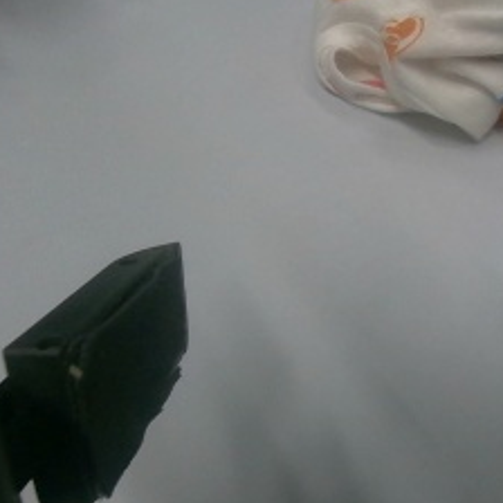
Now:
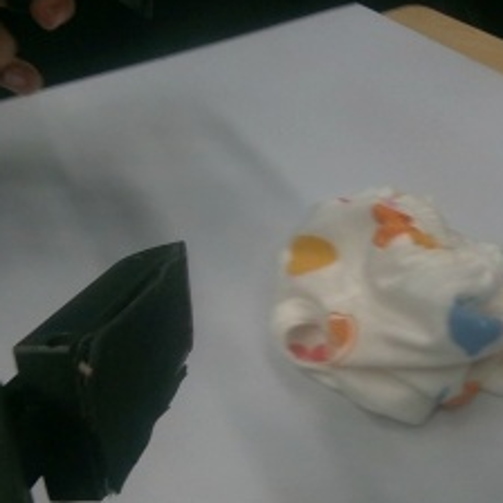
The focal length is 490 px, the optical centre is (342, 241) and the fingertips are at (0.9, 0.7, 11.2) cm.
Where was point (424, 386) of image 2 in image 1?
[493, 83]
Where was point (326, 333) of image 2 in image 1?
[382, 42]
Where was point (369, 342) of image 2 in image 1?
[438, 28]
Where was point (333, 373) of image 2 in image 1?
[387, 90]
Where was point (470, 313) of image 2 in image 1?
out of view
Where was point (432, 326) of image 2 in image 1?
out of view
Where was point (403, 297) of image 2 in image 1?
out of view
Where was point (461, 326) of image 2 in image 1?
out of view
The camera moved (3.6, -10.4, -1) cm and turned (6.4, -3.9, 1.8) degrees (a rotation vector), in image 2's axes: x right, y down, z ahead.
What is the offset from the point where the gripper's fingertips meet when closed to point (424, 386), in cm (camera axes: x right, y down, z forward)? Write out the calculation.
In image 1: (493, 83)
Lens distortion: small
Without the rotation = (493, 83) rotated by (-6.4, 3.9, -1.8) degrees = (521, 134)
Shift in y = 134 - 386 = -252 px
Pixels from centre = 134 - 241 = -107 px
Depth = (focal length * move down - pixels from centre * move ahead) / shift = (490 * (-10.4) - (-107) * (-1)) / (-252) = (-5096 - 107) / (-252) = -5203 / (-252) = 20.6 cm
Right of the camera = (x - centre x) * depth / focal length = (424 - 342) * 20.6 / 490 = 3.4 cm
Down from the camera = (y - centre y) * depth / focal length = (386 - 241) * 20.6 / 490 = 6.1 cm
Offset = (right, down, depth) - fingertips = (3.4, 6.1, 20.6) - (0.9, 0.7, 11.2) = (2.5, 5.4, 9.4) cm
Between the fingers? no
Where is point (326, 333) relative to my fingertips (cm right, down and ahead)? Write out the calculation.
In image 1: (382, 42)
Lens distortion: small
Without the rotation = (382, 42) rotated by (-6.4, 3.9, -1.8) degrees = (408, 100)
Shift in y = 100 - 333 = -233 px
Pixels from centre = 100 - 241 = -141 px
Depth = (focal length * move down - pixels from centre * move ahead) / shift = (490 * (-10.4) - (-141) * (-1)) / (-233) = (-5096 - 141) / (-233) = -5237 / (-233) = 22.5 cm
Right of the camera = (x - centre x) * depth / focal length = (326 - 342) * 22.5 / 490 = -0.7 cm
Down from the camera = (y - centre y) * depth / focal length = (333 - 241) * 22.5 / 490 = 4.2 cm
Offset = (right, down, depth) - fingertips = (-0.7, 4.2, 22.5) - (0.9, 0.7, 11.2) = (-1.6, 3.5, 11.3) cm
Between the fingers? no
